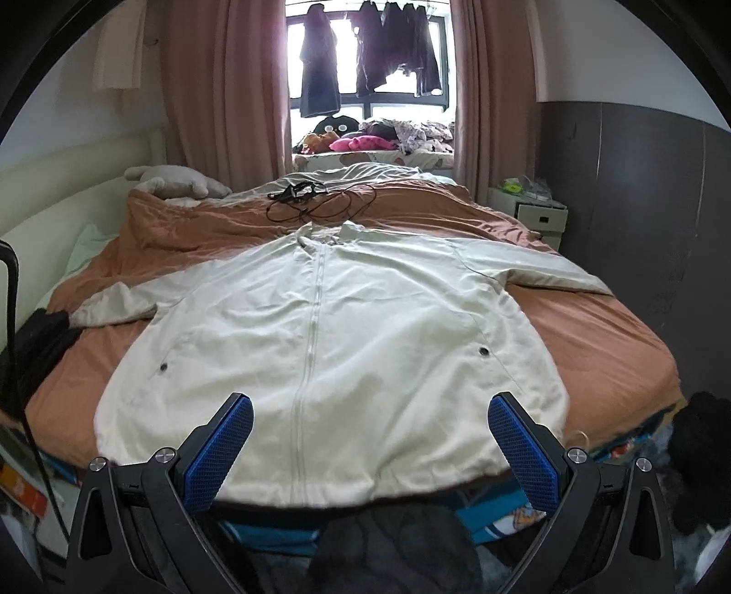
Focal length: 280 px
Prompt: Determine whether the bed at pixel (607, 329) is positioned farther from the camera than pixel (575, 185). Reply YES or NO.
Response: NO.

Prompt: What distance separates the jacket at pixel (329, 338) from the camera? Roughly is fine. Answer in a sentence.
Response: In this image, the depth of the jacket at pixel (329, 338) is roughly 40 cm.

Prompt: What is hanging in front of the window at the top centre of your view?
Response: Dark clothes

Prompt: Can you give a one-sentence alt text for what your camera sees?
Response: A white zip-up jacket lies spread out on a bed with an orange-brown cover in a bedroom.

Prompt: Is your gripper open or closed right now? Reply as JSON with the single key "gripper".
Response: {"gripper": "open"}

